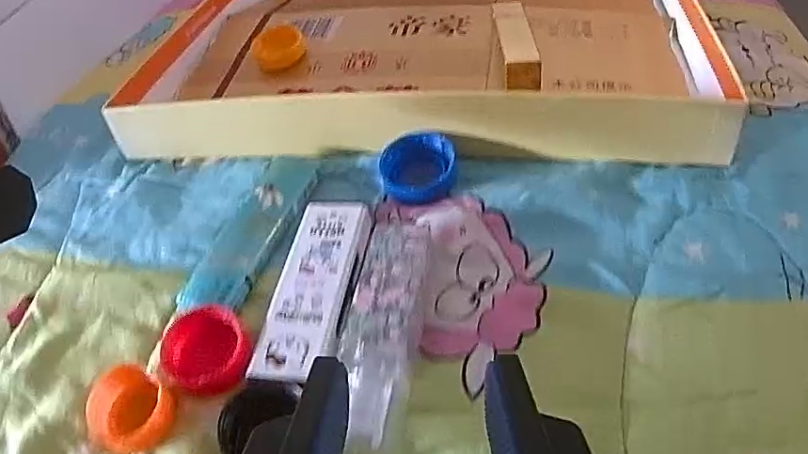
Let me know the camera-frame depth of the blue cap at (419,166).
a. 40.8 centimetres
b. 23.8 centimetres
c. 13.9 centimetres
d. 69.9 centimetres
b.
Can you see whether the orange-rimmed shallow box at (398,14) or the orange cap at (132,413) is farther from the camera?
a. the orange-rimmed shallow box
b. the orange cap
a.
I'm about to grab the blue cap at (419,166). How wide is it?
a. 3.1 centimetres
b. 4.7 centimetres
a.
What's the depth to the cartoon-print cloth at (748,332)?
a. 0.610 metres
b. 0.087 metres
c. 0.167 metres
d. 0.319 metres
c.
